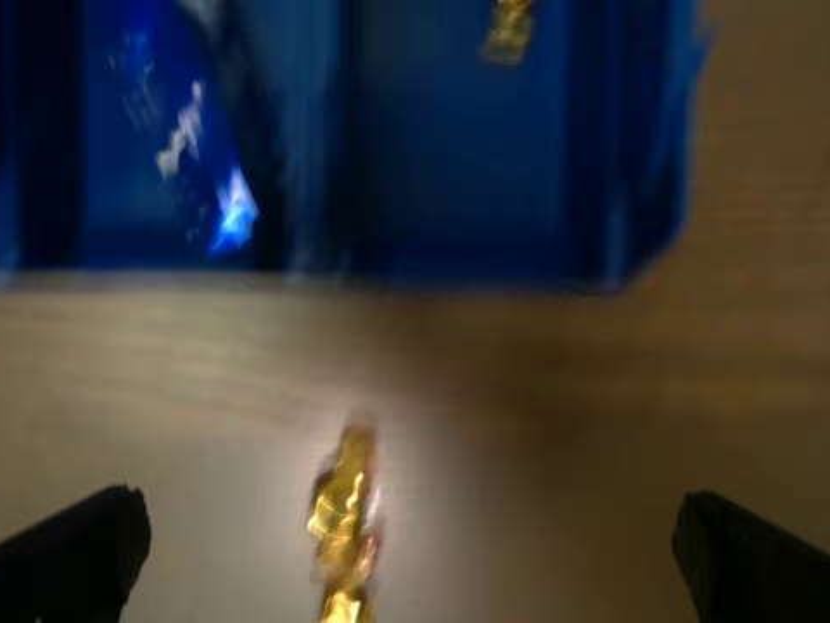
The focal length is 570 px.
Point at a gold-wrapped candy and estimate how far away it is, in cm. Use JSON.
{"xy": [344, 530], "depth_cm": 22.7}
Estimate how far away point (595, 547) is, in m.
0.238
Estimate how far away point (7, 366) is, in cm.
21.3
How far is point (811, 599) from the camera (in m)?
0.068
